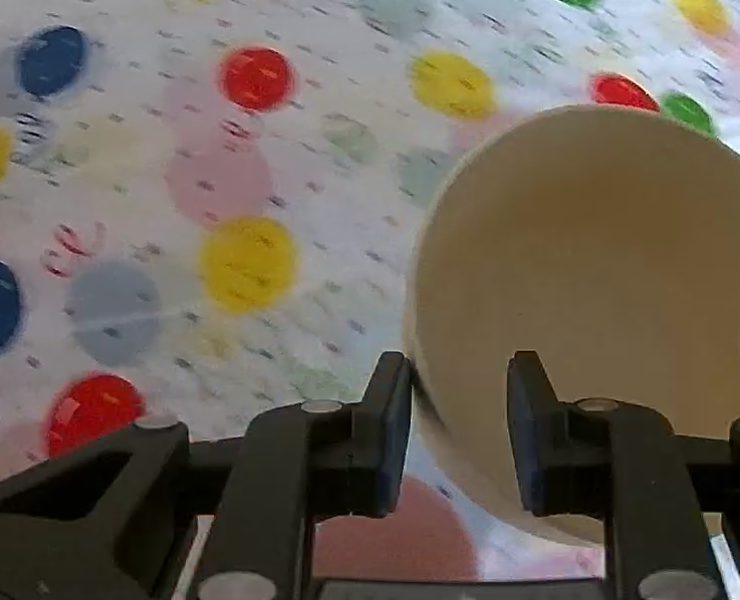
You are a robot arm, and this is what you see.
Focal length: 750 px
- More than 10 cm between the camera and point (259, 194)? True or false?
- true
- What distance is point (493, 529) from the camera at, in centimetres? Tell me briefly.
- The z-distance from the camera to point (493, 529) is 27.6 cm.
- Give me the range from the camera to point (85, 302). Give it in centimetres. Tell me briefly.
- Point (85, 302) appears at a camera distance of 29.4 cm.
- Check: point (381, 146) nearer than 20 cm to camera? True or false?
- false
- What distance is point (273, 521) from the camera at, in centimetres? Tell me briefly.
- In camera coordinates, point (273, 521) has a depth of 7.8 cm.
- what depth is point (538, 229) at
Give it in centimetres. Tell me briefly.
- In camera coordinates, point (538, 229) has a depth of 19.1 cm.
